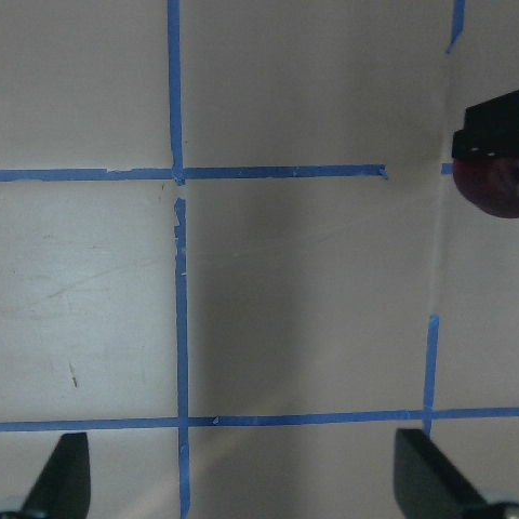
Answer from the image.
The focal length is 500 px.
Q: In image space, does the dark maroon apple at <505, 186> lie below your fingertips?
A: No.
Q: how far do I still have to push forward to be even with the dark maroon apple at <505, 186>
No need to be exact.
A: ~20 cm.
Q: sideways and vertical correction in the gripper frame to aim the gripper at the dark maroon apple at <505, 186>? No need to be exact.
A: 20 cm right / 9 cm up.
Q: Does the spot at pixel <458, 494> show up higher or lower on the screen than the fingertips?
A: Lower.
